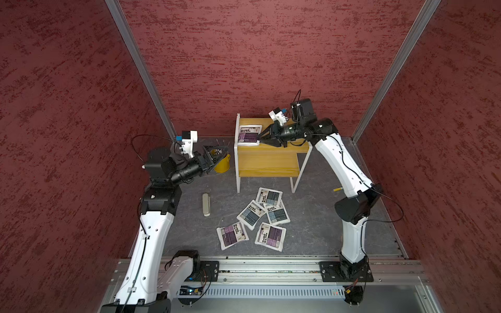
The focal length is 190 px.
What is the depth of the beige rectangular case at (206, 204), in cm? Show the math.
Actual span ≈ 11.2 cm
Opposite edges: (206, 193), (206, 216)
Span in the image = 216 - 193 = 23 px
Distance = focal length × actual span / span in the image = 190 × 11.2 / 23 = 92.5 cm
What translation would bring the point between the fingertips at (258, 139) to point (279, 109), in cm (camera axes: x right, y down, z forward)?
7.9, -11.4, -0.8
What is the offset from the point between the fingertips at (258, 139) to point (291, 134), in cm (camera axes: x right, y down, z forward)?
11.2, -1.3, -8.4
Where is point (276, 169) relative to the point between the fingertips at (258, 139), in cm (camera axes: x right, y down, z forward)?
8.4, 12.7, 14.6
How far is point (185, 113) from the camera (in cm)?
113.6
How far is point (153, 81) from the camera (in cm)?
96.9
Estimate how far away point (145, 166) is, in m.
0.454
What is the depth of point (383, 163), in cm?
100.2
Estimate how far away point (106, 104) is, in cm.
70.6
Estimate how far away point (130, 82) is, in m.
0.842
